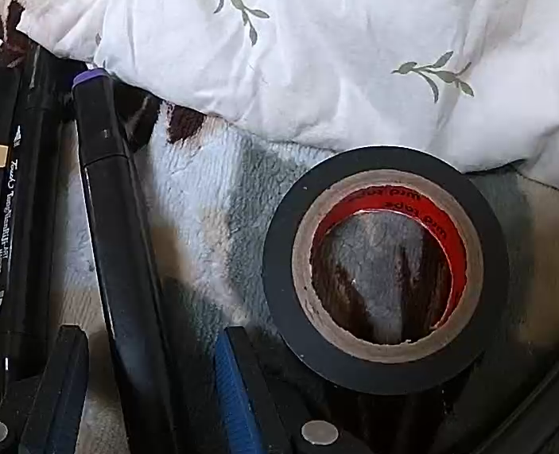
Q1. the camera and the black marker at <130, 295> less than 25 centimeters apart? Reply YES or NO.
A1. YES

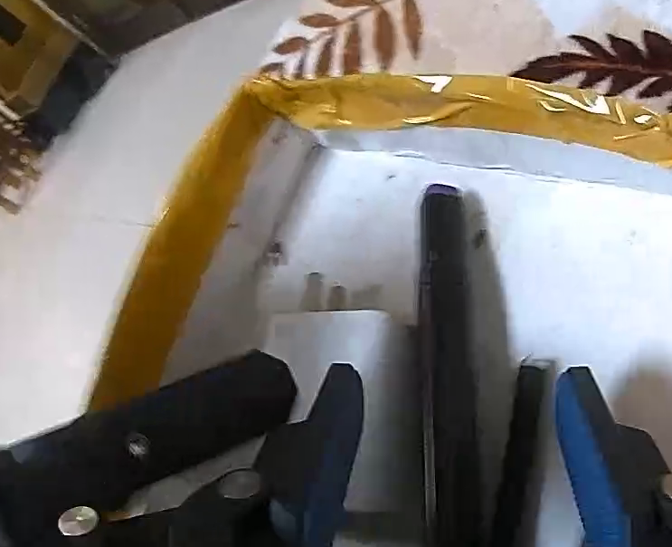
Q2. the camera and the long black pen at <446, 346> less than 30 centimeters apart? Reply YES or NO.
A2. YES

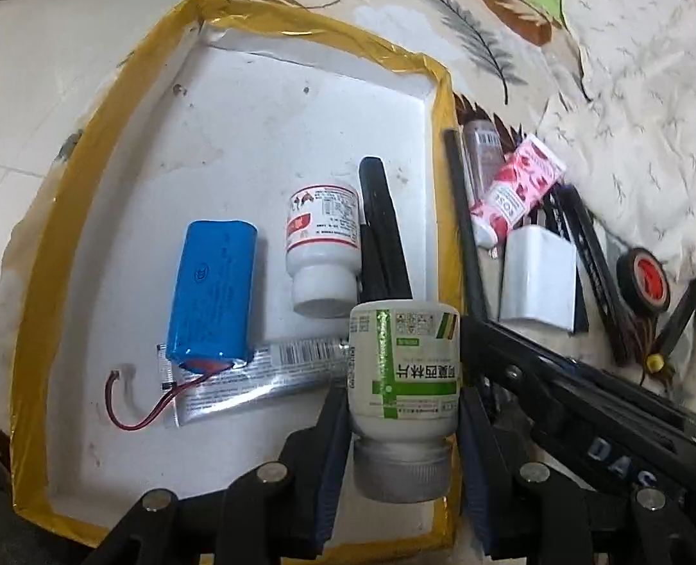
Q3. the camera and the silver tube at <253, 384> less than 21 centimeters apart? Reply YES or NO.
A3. YES

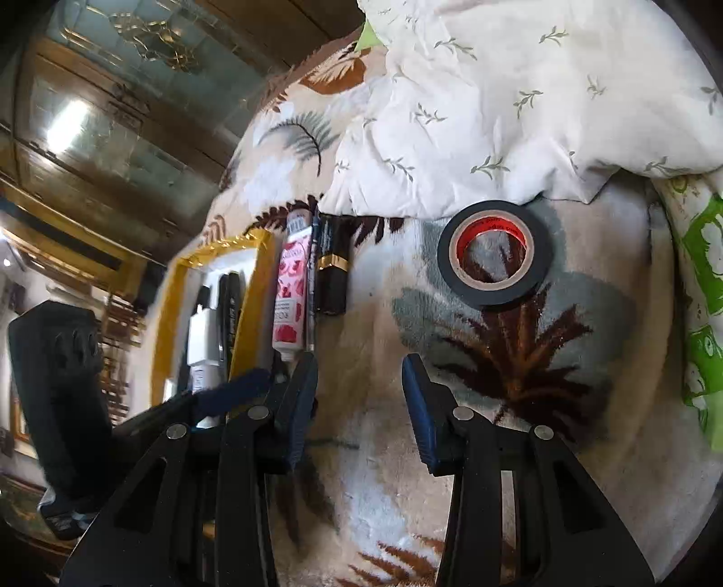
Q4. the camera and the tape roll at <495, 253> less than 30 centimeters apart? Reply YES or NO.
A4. YES

